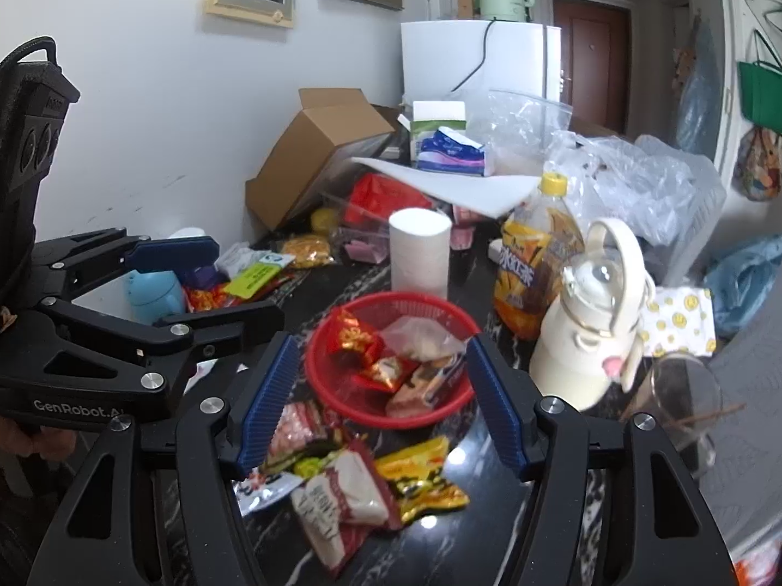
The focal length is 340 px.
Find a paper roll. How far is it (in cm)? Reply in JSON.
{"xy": [417, 233], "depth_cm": 37.1}
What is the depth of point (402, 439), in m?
0.29
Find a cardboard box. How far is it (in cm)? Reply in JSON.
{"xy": [335, 124], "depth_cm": 52.0}
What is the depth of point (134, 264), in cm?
14.8
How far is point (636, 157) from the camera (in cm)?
59.7
